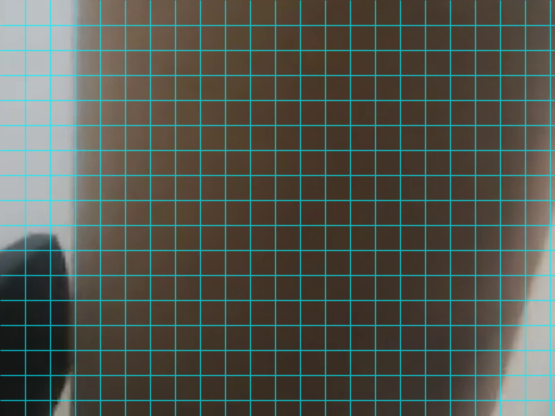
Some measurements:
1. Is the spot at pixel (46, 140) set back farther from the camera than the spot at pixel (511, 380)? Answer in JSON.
{"result": false}
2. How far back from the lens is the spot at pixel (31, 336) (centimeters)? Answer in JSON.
{"result_cm": 9.2}
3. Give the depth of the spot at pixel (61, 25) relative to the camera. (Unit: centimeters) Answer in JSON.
{"result_cm": 31.0}
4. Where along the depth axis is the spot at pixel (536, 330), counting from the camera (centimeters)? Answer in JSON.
{"result_cm": 42.4}
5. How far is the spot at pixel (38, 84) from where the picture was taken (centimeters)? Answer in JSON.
{"result_cm": 31.9}
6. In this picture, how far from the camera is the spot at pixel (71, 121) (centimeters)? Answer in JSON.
{"result_cm": 33.5}
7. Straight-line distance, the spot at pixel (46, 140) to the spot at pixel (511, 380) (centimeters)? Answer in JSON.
{"result_cm": 24.0}
